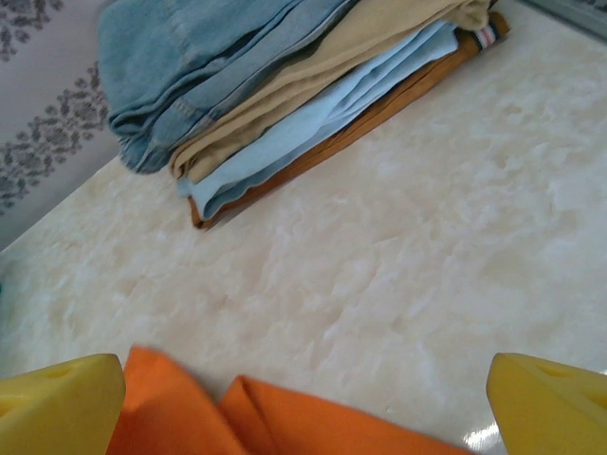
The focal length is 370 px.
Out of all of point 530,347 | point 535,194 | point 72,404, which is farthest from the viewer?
point 535,194

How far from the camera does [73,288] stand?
0.482 meters

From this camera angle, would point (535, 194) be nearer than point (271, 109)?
Yes

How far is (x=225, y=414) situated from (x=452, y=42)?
0.352 meters

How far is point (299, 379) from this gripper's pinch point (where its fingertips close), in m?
0.210

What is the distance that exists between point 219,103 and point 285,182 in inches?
3.96

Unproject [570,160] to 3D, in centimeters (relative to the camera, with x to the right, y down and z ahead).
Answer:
(19.0, -5.0, 26.2)

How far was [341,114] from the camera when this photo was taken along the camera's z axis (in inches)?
13.19

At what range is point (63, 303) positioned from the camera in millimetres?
477

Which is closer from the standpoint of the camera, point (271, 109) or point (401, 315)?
point (401, 315)

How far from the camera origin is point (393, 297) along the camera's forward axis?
0.281 meters

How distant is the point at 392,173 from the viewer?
0.328 m

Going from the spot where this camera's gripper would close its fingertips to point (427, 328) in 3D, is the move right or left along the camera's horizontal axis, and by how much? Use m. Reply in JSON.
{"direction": "right", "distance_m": 0.086}

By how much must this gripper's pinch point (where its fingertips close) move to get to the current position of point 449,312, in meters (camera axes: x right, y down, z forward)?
(0.100, 0.021, 0.164)

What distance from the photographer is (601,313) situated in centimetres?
21.8

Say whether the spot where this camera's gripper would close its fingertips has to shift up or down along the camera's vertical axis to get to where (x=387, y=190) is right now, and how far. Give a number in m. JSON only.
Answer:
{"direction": "up", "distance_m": 0.071}

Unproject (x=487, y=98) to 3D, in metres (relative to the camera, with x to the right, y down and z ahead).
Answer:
(0.156, -0.114, 0.315)

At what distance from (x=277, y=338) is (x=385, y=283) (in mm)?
101

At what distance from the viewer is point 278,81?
31.0 centimetres

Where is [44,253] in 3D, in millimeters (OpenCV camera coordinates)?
(-390, 33, 555)

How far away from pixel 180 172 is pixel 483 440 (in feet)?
1.103

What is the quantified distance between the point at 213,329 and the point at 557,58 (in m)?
0.374

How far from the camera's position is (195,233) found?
41.5 cm

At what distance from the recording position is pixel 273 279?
339 millimetres

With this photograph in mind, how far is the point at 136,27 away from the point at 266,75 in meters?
0.205

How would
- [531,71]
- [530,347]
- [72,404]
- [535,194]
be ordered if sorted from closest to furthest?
1. [72,404]
2. [530,347]
3. [535,194]
4. [531,71]

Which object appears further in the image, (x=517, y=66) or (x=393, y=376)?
(x=517, y=66)
